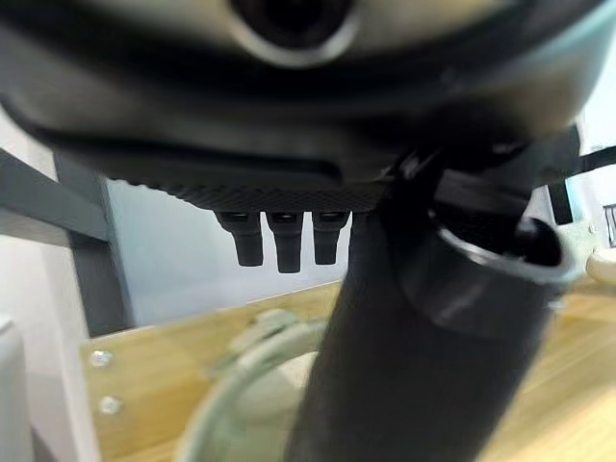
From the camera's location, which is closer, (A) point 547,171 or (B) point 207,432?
(A) point 547,171

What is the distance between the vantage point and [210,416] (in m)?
0.176

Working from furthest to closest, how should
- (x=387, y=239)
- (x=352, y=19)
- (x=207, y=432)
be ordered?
(x=207, y=432)
(x=387, y=239)
(x=352, y=19)

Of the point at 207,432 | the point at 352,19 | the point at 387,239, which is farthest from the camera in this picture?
the point at 207,432

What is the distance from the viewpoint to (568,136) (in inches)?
2.35

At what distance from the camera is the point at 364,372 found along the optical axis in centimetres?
7.6

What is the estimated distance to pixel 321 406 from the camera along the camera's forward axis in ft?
0.283

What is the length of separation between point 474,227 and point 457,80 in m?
0.033

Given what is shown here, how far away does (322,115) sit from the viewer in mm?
50

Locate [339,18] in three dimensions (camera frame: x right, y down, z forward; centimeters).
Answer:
(0.3, -3.2, 4.1)

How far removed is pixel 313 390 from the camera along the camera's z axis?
0.293 feet

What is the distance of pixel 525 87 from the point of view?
47mm

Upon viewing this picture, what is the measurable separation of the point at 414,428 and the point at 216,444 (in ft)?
0.480

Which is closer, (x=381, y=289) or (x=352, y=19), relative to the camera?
(x=352, y=19)

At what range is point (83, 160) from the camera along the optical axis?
0.052 metres

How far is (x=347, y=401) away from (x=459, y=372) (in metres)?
0.032

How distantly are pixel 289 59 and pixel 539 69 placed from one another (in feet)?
0.128

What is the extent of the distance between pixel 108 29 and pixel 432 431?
0.100m

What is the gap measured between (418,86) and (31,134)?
0.206 ft

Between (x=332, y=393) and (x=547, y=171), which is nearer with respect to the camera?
(x=547, y=171)

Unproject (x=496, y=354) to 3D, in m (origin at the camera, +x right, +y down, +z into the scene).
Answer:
(0.038, 0.024, 0.064)

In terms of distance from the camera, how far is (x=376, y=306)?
0.072 m

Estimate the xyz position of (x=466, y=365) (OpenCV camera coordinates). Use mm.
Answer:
(32, 27, 65)
